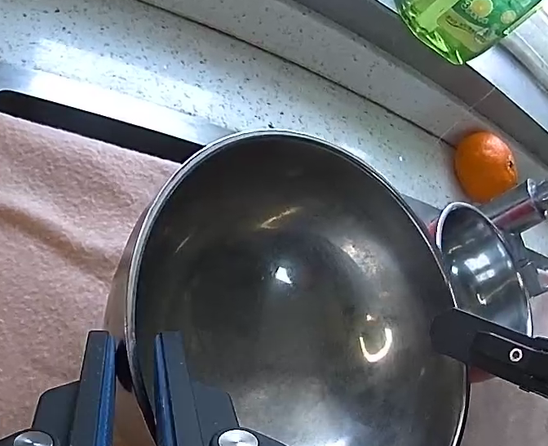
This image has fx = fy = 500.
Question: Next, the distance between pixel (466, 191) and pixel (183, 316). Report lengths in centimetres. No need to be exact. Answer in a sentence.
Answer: Measured point to point, pixel (466, 191) and pixel (183, 316) are 41 cm apart.

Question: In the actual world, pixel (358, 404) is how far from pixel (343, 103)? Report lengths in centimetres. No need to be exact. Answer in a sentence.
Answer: From pixel (358, 404) to pixel (343, 103) it is 29 cm.

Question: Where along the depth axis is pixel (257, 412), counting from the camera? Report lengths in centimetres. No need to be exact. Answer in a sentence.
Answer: The camera sees pixel (257, 412) at a depth of 17 cm.

